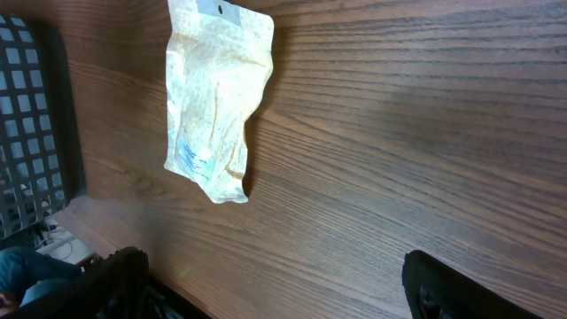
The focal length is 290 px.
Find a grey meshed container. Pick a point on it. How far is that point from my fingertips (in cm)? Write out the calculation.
Where the fingertips would meet: pixel (280, 263), depth: about 9.5 cm
Grey meshed container: pixel (36, 100), depth: about 46.0 cm
Forward = object depth - fingertip depth = 46.0 - 9.5 = 36.5 cm
Right of the fingertips: about -39.5 cm
Down from the fingertips: about -12.8 cm
Straight-line distance = sqrt(forward^2 + right^2 + down^2) = sqrt(36.5^2 + (-39.5)^2 + (-12.8)^2) = 55.3 cm
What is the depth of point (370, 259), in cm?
28.9
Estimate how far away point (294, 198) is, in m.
0.318
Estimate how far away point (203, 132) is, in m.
0.320
